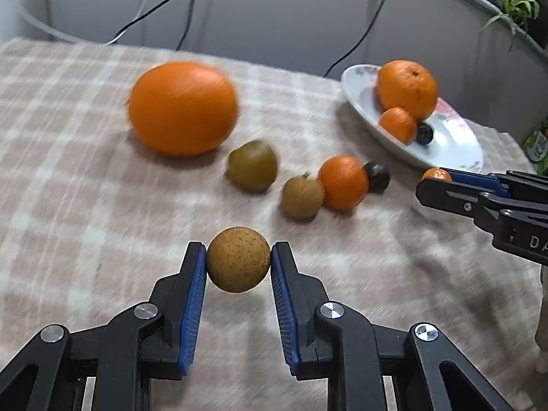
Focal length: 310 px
If a label said the small brown round fruit seen at (x=238, y=261) is longer than the tangerine seen at (x=184, y=109), would the label be inaccurate?
A) yes
B) no
Answer:
A
If the tangerine seen at (x=184, y=109) and the small brown round fruit seen at (x=238, y=261) were moved into a crowded drawer, which would need the larger clear patch, the tangerine seen at (x=184, y=109) or the small brown round fruit seen at (x=238, y=261)?
A) the tangerine
B) the small brown round fruit
Answer:
A
Does the tangerine seen at (x=184, y=109) fail to be nearer the lens than the small brown round fruit seen at (x=238, y=261)?
A) yes
B) no
Answer:
A
If you convert top-origin pixel y to y-up coordinates using y' = height - y, which has the smaller y', the small brown round fruit seen at (x=238, y=261) or the tangerine seen at (x=184, y=109)?
A) the tangerine
B) the small brown round fruit
Answer:
B
